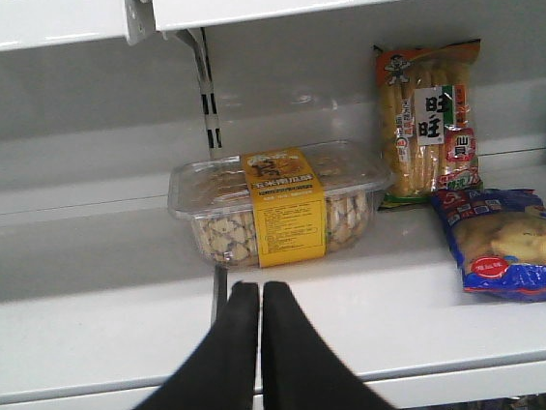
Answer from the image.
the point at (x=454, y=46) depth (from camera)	59.8cm
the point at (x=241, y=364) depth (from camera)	7.9cm
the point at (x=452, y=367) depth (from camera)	37.7cm
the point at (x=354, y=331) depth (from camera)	42.0cm
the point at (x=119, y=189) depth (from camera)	69.8cm
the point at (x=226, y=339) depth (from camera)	8.7cm
